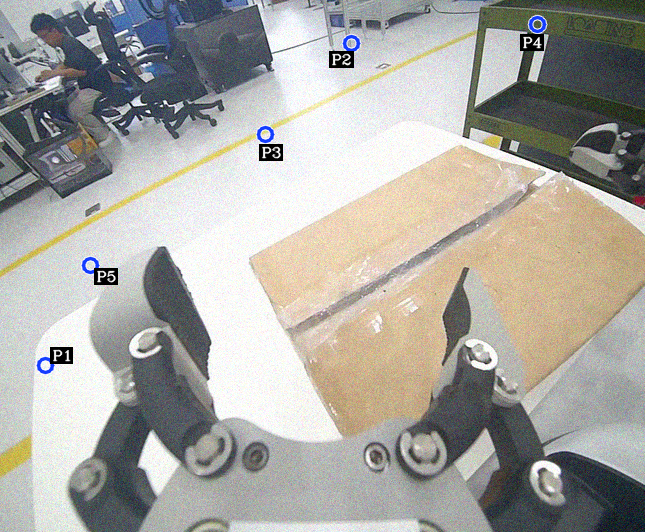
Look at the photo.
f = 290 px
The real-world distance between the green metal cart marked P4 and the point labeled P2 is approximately 11ft.
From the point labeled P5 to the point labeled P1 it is 5ft.
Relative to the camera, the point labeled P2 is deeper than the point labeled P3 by 3ft.
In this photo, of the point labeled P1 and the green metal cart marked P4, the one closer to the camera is the point labeled P1.
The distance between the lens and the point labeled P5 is 5ft.
